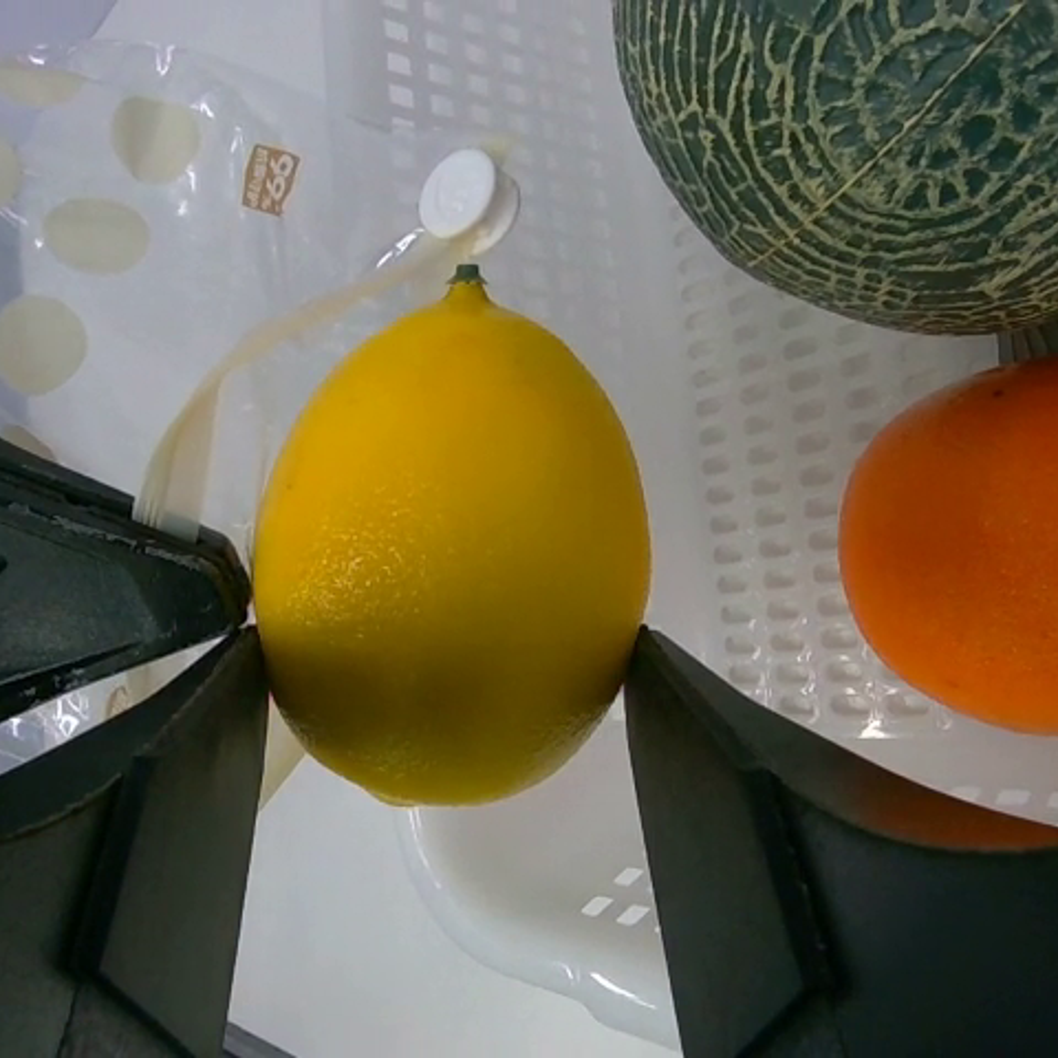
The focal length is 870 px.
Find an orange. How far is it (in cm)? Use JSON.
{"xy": [1001, 505], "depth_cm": 15.0}
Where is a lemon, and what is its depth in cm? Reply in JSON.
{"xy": [452, 538], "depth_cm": 11.9}
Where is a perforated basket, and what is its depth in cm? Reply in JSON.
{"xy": [750, 395], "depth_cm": 26.5}
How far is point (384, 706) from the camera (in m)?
0.13
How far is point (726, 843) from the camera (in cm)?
9.4
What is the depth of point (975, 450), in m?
0.16
